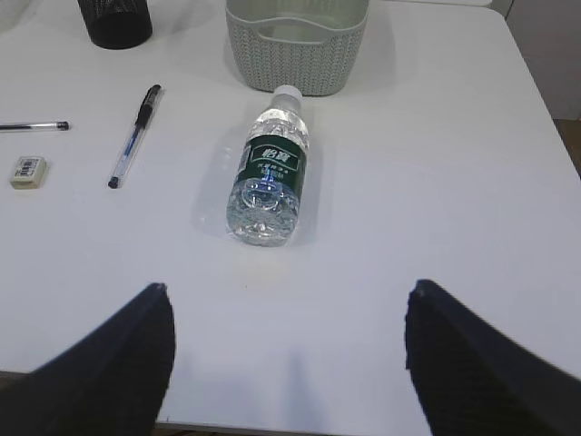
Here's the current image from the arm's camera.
### In a pixel editor, which arrow, right or left, would you hold to drag a marker placed on the small white barcoded block at (27, 174) over to the bottle cap at (287, 90)?
right

### A speaker who always confuses left and right asks for 'the left one' of the bottle cap at (287, 90) and the small white barcoded block at (27, 174) in this picture. Which do they actually want, the small white barcoded block at (27, 174) or the bottle cap at (287, 90)?
the bottle cap

